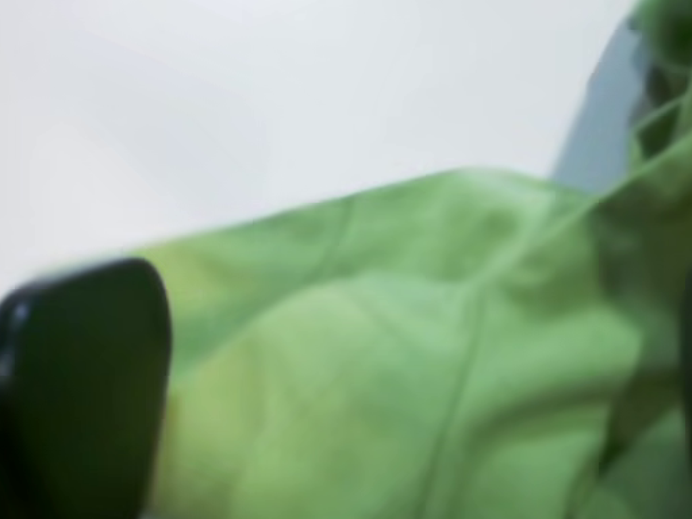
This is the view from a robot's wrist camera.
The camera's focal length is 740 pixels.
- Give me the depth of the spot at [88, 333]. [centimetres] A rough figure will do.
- 8 centimetres
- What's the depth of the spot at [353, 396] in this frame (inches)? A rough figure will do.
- 5 inches
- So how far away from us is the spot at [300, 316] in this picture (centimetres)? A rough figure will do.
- 12 centimetres
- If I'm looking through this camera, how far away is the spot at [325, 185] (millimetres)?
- 159 millimetres
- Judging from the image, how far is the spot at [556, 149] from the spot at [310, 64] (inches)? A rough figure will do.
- 2 inches
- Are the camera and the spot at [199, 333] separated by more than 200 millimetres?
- Nope
